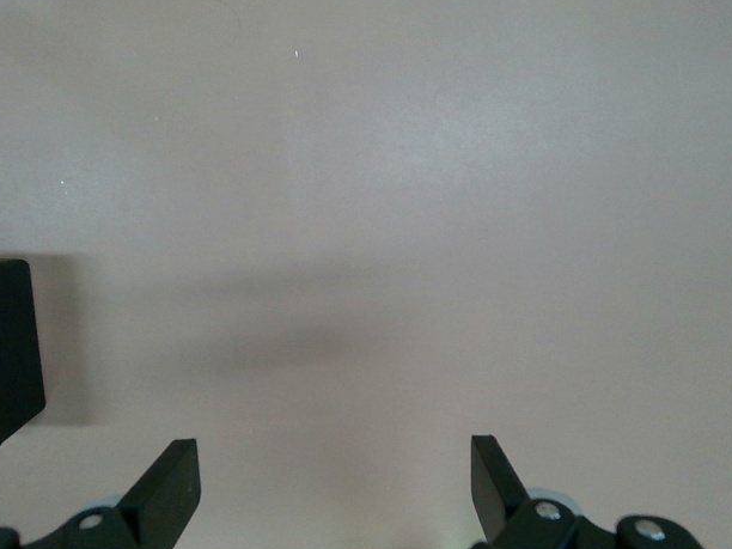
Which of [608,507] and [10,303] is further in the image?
[608,507]

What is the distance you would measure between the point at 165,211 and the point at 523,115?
475 millimetres

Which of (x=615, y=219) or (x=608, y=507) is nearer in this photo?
(x=615, y=219)

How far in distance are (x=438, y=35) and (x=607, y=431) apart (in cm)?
57.2

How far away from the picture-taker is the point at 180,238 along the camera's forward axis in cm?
61.7

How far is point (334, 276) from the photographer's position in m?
0.617

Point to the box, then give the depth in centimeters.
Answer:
[7,347], 57.8 centimeters

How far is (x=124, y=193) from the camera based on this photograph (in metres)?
0.609

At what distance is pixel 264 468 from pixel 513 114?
1.944 feet

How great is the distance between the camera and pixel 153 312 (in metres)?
0.637

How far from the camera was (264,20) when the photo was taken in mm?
564

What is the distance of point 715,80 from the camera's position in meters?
0.554

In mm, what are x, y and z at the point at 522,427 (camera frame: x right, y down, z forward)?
(218, 214, 644)

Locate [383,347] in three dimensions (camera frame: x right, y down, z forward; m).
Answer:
(0.024, 0.100, 0.632)

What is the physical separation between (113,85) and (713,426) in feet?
3.021

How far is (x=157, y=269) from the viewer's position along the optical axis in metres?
0.626

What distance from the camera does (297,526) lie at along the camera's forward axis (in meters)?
0.687

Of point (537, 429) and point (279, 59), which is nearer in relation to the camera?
point (279, 59)
